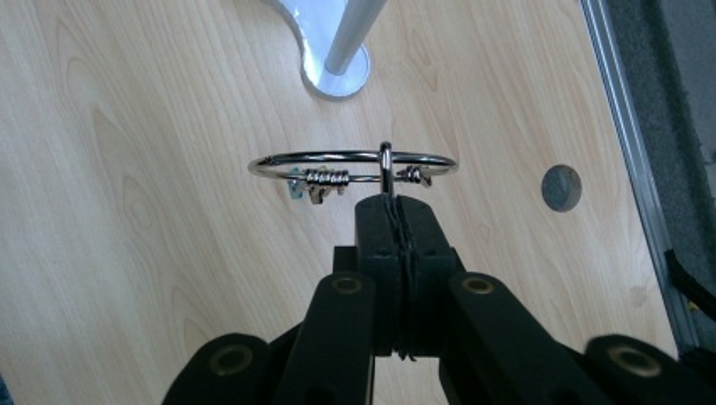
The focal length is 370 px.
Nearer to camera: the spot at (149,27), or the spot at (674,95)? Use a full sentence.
Out of the spot at (149,27) and the spot at (674,95), closest to the camera is the spot at (149,27).

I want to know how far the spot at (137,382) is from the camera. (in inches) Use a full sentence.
The spot at (137,382) sits 11.5 inches from the camera.

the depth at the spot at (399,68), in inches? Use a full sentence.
From the viewpoint of this photo, the spot at (399,68) is 13.3 inches away.

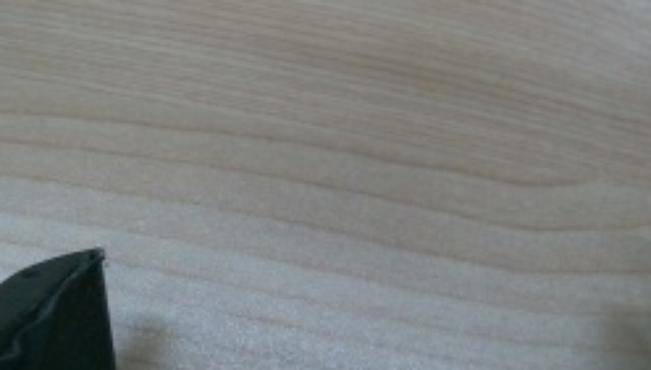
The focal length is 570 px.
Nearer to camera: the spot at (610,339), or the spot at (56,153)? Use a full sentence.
Out of the spot at (610,339) and the spot at (56,153), closest to the camera is the spot at (610,339).

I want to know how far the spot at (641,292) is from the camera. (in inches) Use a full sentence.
The spot at (641,292) sits 4.0 inches from the camera.

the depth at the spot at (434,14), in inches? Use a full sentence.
From the viewpoint of this photo, the spot at (434,14) is 5.5 inches away.

